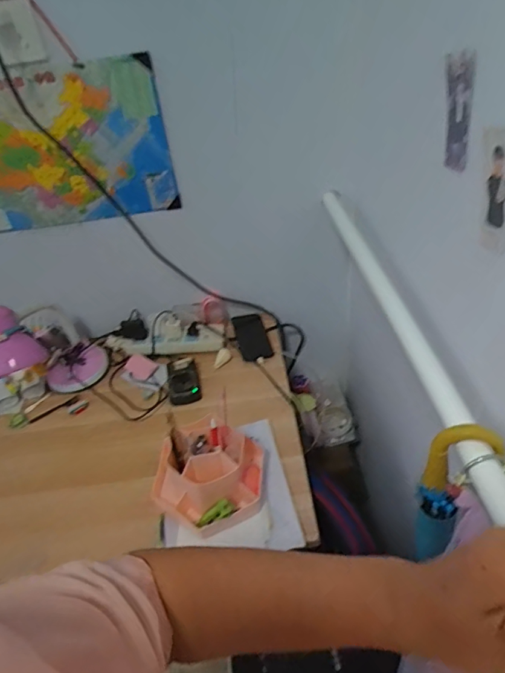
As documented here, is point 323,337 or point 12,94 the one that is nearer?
point 12,94

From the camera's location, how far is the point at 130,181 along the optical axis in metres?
0.958

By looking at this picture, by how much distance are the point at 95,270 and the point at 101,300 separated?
0.512 feet

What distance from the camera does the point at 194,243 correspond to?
1.203 metres

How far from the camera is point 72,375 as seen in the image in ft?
3.433

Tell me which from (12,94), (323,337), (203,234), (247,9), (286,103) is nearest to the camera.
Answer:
(12,94)

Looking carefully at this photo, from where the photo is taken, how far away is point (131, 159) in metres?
0.908

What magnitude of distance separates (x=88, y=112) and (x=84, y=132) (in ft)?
0.125

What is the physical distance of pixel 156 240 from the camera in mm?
1147

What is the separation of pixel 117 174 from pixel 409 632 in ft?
2.940

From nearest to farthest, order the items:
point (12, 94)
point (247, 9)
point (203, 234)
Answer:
point (12, 94)
point (247, 9)
point (203, 234)

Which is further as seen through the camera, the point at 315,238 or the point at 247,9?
the point at 315,238

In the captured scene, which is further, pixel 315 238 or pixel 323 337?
pixel 323 337

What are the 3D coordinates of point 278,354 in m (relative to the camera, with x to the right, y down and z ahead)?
(0.061, 0.043, 1.075)

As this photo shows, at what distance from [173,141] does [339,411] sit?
78.4cm

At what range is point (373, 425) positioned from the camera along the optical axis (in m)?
1.357

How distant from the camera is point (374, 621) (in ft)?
0.909

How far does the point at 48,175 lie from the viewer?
0.927 m

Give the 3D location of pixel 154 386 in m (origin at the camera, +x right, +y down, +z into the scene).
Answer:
(-0.221, 0.112, 1.043)

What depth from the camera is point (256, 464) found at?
0.807m

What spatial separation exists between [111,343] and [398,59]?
93.9 cm

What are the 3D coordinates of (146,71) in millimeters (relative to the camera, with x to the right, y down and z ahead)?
(-186, -465, 812)

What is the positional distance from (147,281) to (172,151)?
0.475 metres
